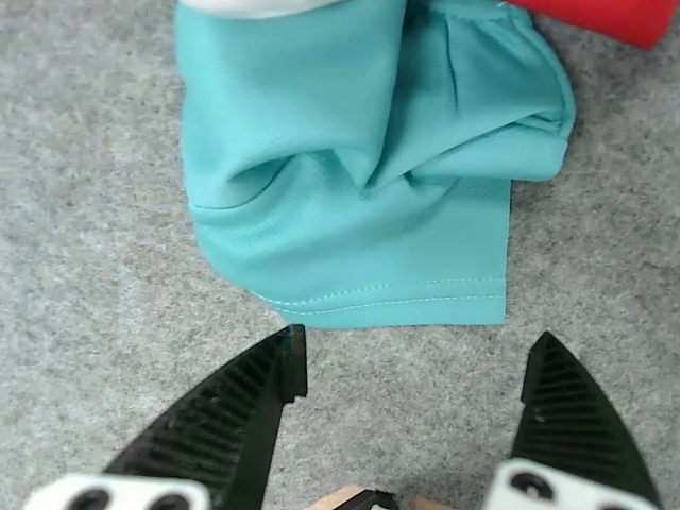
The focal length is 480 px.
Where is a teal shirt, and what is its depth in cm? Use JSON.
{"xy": [360, 182], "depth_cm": 13.3}
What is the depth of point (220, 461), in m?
0.081
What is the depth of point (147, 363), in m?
0.193
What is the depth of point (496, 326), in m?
0.184
